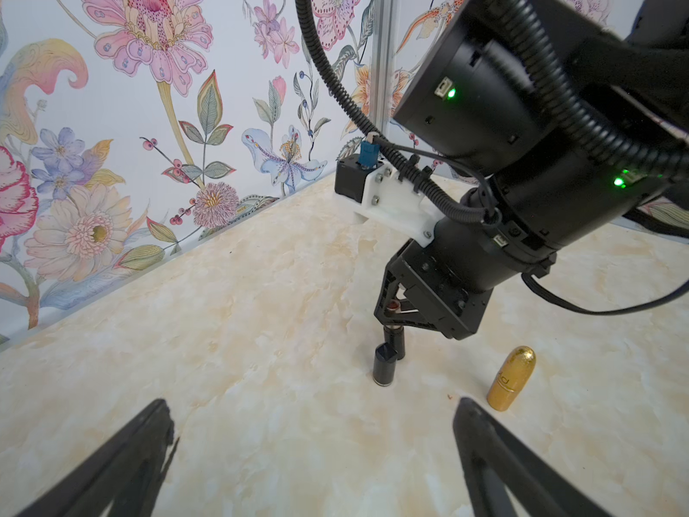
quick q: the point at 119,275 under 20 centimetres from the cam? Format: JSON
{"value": false}
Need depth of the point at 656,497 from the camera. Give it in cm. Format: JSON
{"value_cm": 24.6}
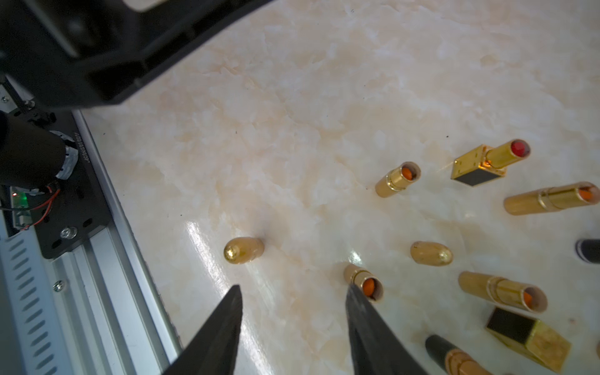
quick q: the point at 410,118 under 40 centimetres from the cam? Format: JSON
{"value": true}
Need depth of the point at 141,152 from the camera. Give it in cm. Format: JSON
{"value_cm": 25.2}
